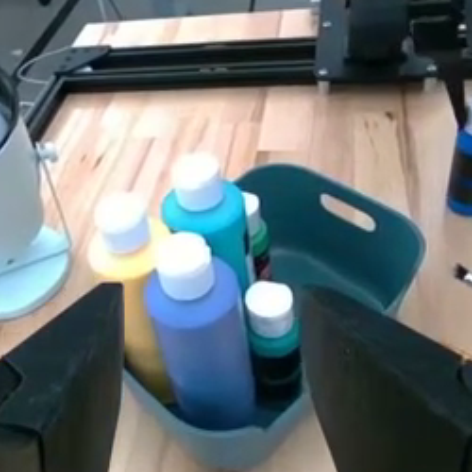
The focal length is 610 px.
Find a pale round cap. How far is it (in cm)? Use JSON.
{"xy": [270, 297], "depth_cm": 35.0}
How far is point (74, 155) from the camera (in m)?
0.665
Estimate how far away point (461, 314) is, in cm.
43.2
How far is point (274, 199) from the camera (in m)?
0.472
